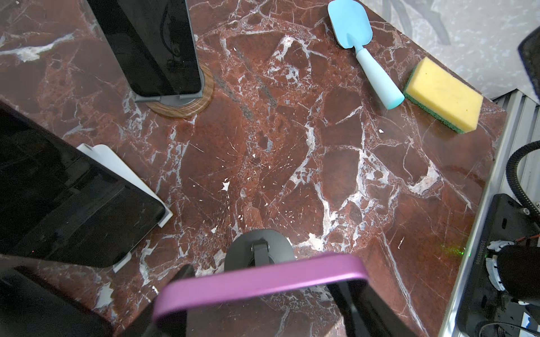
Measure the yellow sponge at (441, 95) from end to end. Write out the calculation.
Physical size ≈ 12.0 cm
Opposite edges: (412, 74), (477, 120)
Apparent size = √((477 - 412)² + (120 - 74)²) = 80 px
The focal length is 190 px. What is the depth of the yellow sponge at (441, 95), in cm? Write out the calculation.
Depth = focal length × physical size / apparent size = 190 × 12.0 / 80 = 28.5 cm
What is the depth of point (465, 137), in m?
0.311
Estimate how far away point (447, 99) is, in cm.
29.7
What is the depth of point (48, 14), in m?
0.255
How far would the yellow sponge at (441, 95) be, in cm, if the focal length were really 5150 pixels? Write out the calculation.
Depth = focal length × physical size / apparent size = 5150 × 12.0 / 80 = 772.5 cm
